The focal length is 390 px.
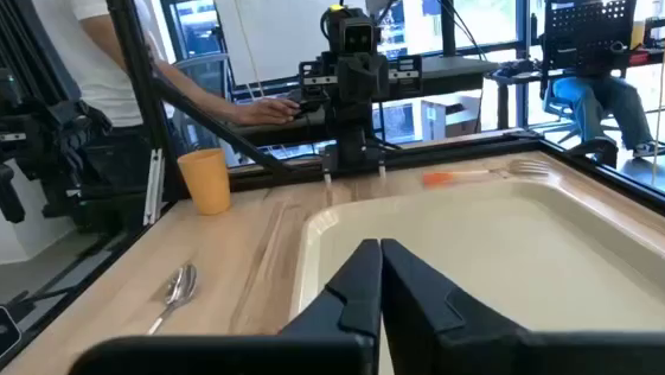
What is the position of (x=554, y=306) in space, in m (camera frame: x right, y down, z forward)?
(0.201, 0.108, 0.340)

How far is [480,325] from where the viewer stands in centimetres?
6.0

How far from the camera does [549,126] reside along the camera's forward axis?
3.37 m

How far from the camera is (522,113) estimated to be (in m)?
3.39

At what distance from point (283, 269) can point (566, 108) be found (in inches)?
127.97

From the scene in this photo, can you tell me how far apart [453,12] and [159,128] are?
1053 millimetres

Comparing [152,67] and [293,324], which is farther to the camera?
[152,67]

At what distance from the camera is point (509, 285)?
378 millimetres

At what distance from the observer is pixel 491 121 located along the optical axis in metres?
2.92

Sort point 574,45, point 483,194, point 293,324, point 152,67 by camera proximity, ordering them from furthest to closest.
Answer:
point 574,45 → point 152,67 → point 483,194 → point 293,324

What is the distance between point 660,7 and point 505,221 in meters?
3.92

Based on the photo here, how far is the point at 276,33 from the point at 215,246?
119.02 inches

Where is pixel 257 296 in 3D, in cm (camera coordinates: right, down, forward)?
(-8.3, 12.1, 43.4)

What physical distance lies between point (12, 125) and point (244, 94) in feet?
9.48

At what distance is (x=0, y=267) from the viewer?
2.73m

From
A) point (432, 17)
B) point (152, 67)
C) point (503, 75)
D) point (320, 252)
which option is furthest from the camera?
point (432, 17)

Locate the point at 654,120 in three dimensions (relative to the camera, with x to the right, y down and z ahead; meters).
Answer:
(2.438, -0.507, 2.815)

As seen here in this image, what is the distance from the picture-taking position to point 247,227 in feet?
2.03

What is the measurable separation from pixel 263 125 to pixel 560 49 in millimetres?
1892

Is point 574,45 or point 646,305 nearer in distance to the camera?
point 646,305

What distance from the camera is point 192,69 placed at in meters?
1.91

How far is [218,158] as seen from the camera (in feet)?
2.24

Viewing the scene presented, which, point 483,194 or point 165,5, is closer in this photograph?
point 483,194
